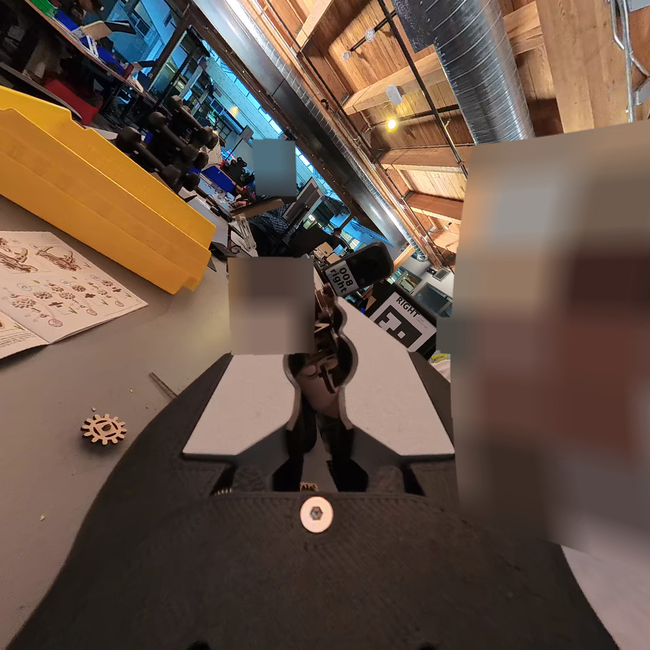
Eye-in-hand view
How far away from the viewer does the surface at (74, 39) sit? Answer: roughly 267.4 cm
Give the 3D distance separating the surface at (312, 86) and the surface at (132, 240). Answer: roughly 623.5 cm
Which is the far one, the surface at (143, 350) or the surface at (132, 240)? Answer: the surface at (132, 240)
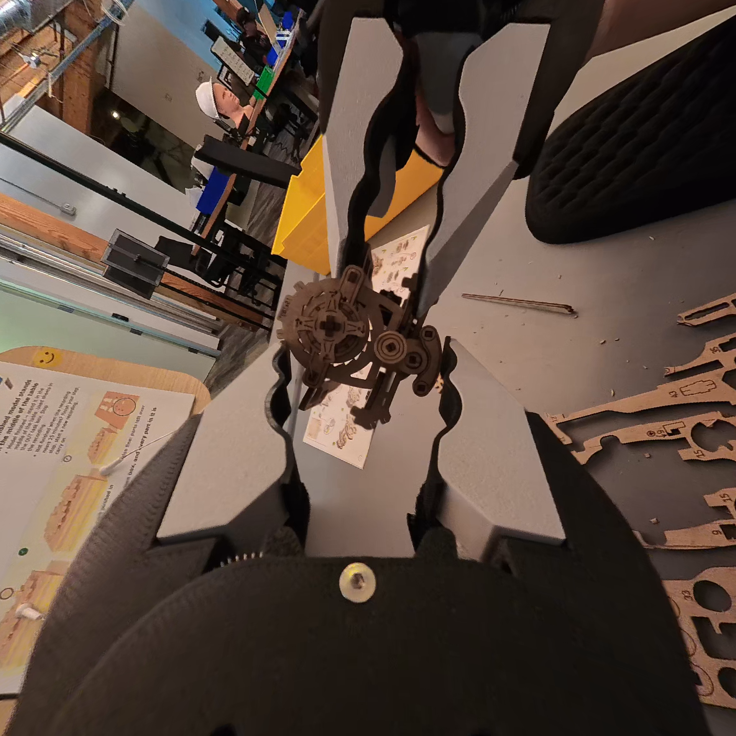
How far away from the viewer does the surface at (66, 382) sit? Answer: roughly 35.6 cm
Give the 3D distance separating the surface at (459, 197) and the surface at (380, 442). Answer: roughly 25.4 cm
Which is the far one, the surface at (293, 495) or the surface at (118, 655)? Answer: the surface at (293, 495)
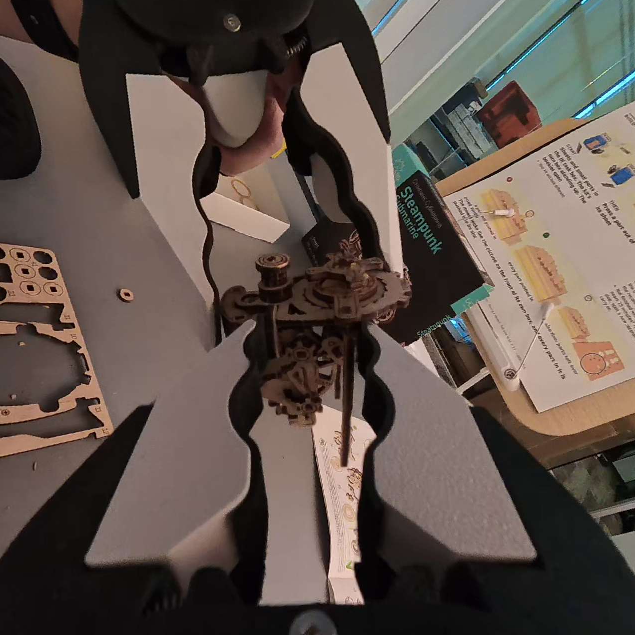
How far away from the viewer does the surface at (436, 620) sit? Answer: roughly 4.8 cm
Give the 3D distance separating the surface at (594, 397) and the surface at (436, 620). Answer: roughly 44.6 cm
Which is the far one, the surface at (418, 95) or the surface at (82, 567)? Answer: the surface at (418, 95)
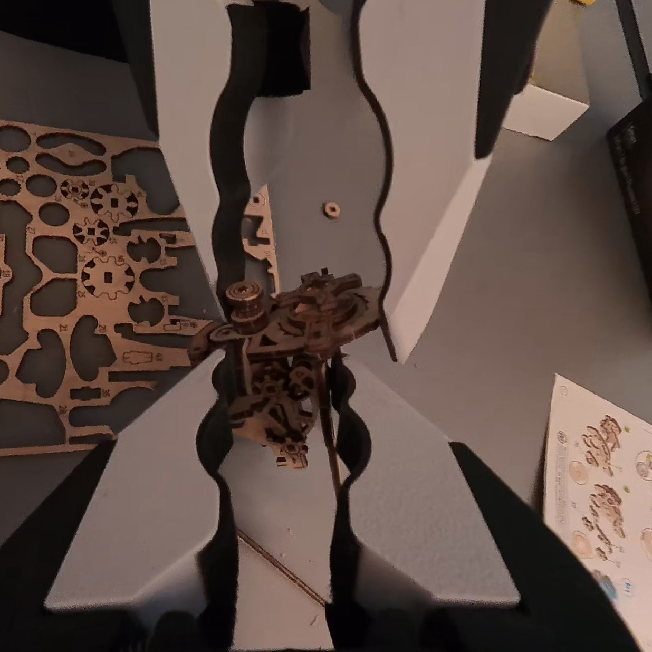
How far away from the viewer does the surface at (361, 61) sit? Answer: roughly 10.4 cm
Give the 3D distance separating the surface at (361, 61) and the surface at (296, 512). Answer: roughly 17.6 cm
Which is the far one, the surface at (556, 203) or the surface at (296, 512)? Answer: the surface at (556, 203)
